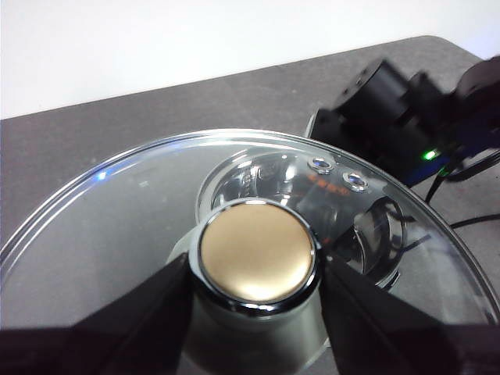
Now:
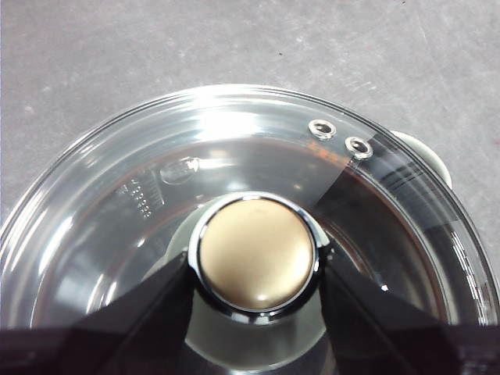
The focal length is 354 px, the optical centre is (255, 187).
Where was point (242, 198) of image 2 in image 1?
moved
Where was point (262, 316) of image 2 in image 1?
moved
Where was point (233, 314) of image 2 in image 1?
moved
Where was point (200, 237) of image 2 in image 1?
moved
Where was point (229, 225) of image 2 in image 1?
moved
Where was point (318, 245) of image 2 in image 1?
moved
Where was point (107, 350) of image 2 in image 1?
on the gripper
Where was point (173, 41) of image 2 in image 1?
[256, 122]
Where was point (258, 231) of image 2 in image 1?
moved
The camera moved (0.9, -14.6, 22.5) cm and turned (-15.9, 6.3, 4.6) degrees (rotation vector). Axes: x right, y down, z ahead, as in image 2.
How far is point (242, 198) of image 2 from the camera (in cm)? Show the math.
Same point in image 1: it moved, so can't triangulate
Estimated depth ~ 12.2 cm
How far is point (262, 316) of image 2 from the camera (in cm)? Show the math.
Same point in image 1: it moved, so can't triangulate
Estimated depth ~ 10.2 cm
